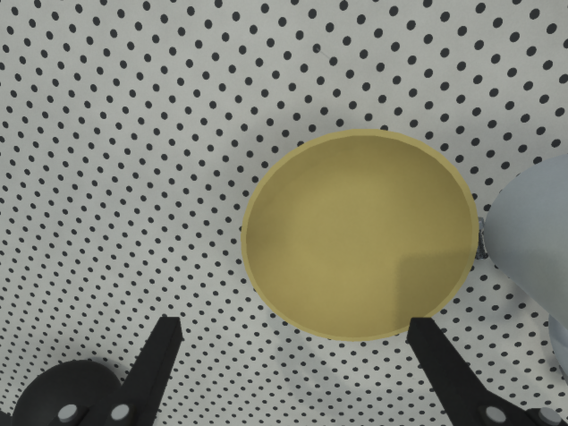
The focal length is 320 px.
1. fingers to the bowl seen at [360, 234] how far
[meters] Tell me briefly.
0.087 m from the fingertips.
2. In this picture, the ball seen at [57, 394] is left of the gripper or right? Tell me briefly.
left
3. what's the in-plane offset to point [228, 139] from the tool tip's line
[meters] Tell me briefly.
0.035 m to the left and 0.062 m up to line up with point [228, 139].
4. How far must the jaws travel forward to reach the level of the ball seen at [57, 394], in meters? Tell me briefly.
0.047 m from the fingertips.
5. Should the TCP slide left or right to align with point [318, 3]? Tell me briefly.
Right, no doubt.
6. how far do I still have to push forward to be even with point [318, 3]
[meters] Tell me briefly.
Around 0.089 m forward.
